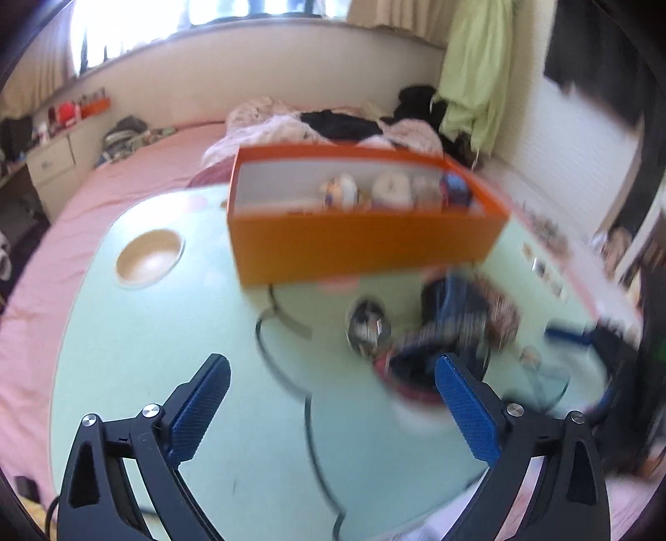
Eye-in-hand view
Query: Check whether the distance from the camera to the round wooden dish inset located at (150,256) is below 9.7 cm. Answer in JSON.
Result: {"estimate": false}
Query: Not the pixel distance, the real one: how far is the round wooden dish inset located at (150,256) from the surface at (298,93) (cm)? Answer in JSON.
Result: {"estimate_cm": 124.9}
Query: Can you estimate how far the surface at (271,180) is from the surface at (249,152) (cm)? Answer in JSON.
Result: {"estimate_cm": 3.9}
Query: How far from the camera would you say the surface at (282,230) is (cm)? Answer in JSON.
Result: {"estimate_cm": 15.1}
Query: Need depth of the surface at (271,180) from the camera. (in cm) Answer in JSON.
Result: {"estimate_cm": 24.1}
